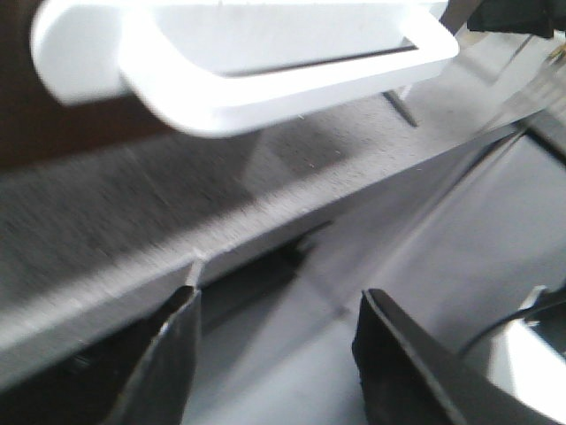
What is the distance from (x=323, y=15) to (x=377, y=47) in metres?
0.06

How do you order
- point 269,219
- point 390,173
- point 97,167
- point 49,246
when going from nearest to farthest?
point 49,246 < point 97,167 < point 269,219 < point 390,173

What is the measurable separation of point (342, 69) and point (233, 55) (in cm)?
3.7

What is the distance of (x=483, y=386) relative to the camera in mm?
72

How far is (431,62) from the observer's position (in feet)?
0.61

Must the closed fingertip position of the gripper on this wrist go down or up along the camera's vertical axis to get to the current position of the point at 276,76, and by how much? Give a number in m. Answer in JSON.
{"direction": "up", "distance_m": 0.067}

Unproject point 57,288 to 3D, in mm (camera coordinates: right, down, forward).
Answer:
(-116, 48, 226)

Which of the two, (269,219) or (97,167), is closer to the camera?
(97,167)

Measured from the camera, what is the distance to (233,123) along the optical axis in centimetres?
11.7

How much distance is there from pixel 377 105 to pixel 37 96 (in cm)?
41.4

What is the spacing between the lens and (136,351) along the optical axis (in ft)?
0.26

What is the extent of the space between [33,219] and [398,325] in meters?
0.22

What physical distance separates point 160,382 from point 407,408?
45 mm

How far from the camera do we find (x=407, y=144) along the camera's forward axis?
1.512ft

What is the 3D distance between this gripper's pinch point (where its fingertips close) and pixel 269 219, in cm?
19.9

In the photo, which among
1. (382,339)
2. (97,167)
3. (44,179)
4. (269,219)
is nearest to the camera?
(382,339)

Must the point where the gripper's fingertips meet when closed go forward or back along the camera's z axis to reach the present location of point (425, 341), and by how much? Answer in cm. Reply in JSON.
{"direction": "back", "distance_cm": 3.0}

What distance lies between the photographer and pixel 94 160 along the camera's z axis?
0.29 meters

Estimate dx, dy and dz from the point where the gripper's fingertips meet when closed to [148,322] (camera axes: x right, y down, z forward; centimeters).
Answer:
(-2.7, -0.7, -2.7)

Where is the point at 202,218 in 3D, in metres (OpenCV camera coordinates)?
(-0.054, 0.016, 0.291)

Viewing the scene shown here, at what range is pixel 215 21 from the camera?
0.424 feet

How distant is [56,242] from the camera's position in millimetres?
241

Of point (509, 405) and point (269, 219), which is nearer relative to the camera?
point (509, 405)

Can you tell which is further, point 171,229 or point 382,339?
point 171,229

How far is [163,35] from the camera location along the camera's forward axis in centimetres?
11.3

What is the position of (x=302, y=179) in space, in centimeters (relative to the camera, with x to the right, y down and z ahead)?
(1.6, -1.3, 35.8)

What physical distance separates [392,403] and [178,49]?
0.350ft
